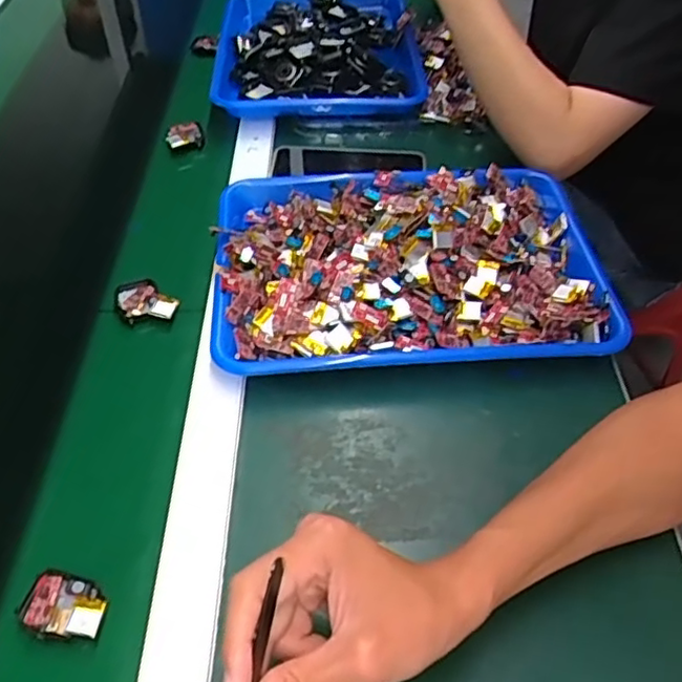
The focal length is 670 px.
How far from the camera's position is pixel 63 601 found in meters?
0.412

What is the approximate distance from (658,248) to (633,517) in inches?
22.37

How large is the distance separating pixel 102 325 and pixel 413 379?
0.894ft

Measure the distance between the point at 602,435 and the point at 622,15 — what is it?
439 mm

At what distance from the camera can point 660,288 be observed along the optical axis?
917 millimetres

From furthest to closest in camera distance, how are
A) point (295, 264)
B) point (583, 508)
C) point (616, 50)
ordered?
point (616, 50), point (295, 264), point (583, 508)

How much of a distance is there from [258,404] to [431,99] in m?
0.455

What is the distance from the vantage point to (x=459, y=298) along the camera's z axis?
56.2 cm

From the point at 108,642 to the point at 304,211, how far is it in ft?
1.227

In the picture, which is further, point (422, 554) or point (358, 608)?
point (422, 554)

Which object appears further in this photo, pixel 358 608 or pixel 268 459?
pixel 268 459

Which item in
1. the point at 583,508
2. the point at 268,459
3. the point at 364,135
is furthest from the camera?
the point at 364,135

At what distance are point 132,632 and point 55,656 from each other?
0.044 m

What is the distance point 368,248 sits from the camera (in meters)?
0.584

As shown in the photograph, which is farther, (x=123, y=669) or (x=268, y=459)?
(x=268, y=459)

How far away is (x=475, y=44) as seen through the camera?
0.695m

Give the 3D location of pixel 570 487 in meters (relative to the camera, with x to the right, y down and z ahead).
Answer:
(0.134, 0.086, 0.395)

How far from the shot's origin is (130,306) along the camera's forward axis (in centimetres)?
58.0

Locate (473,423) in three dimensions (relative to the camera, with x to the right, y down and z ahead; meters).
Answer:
(0.100, 0.062, 0.508)

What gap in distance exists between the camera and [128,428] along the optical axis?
1.702 ft

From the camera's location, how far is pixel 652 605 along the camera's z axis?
0.411 metres

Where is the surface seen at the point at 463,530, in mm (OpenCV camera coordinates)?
(81, 126, 449)

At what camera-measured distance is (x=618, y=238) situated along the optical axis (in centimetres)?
84.3
